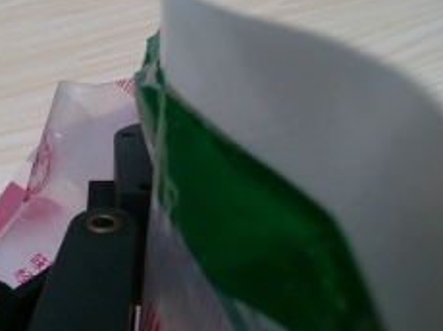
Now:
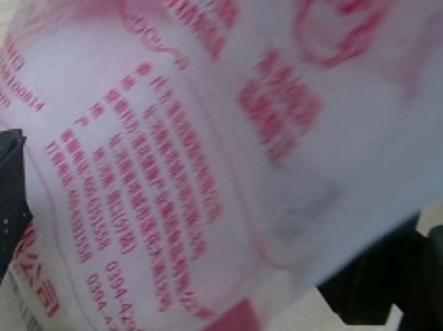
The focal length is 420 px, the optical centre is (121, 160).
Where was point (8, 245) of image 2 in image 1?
on the gripper
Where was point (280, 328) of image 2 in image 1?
out of view
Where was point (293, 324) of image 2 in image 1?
out of view
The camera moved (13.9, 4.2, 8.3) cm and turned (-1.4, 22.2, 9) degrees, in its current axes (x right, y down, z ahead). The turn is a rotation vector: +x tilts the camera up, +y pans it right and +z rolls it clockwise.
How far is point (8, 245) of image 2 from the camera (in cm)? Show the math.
In image 1: it moves with the camera, so can't triangulate
Depth ~ 8.8 cm
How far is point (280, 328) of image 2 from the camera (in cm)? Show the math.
In image 1: out of view, so can't triangulate
Depth ~ 14.8 cm
